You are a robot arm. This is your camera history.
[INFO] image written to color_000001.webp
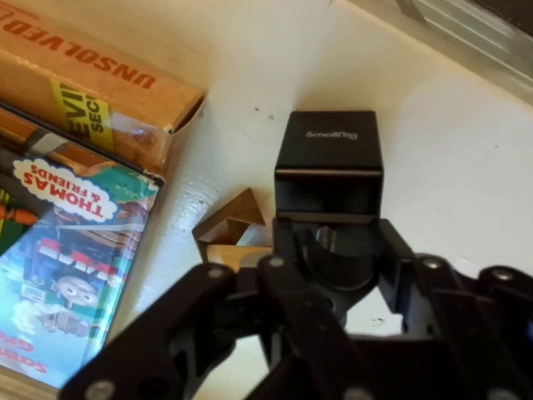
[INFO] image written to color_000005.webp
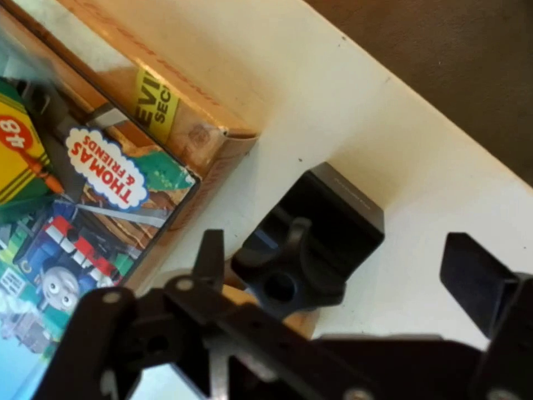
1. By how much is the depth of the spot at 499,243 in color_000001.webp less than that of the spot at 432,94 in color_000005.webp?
942 millimeters
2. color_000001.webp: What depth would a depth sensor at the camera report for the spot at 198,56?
224 millimeters
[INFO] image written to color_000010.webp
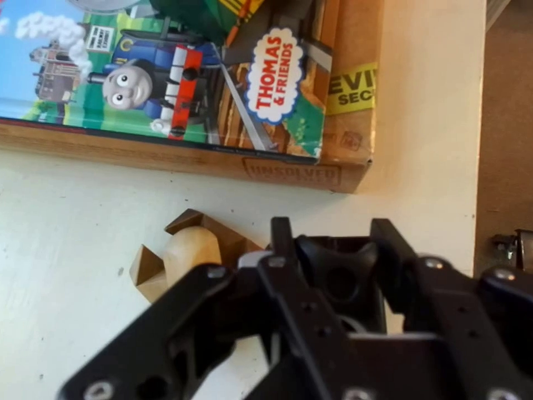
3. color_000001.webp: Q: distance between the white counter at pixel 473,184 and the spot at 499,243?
50 millimeters
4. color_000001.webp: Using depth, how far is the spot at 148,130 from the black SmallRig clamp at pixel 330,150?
87 millimeters
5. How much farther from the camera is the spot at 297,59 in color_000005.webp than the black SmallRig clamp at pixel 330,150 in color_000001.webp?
57 millimeters
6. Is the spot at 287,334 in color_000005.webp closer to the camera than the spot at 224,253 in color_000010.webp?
Yep
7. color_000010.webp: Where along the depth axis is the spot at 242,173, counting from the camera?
251 millimeters
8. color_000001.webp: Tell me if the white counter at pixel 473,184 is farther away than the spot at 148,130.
Yep
